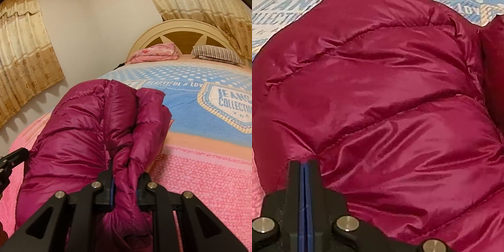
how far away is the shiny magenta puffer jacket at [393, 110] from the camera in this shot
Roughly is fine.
Approx. 0.15m.
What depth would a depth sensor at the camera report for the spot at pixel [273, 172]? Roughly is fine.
Approx. 0.14m.
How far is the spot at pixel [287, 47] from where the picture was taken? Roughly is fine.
Approx. 0.18m.
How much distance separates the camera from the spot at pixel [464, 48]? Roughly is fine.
Approx. 0.19m.
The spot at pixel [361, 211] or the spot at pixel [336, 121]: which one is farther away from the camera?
The spot at pixel [336, 121].
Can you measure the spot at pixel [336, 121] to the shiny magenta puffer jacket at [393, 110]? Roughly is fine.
Approx. 0.03m.
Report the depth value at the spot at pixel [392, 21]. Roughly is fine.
Approx. 0.18m.
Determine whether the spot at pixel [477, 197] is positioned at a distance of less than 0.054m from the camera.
Nope.
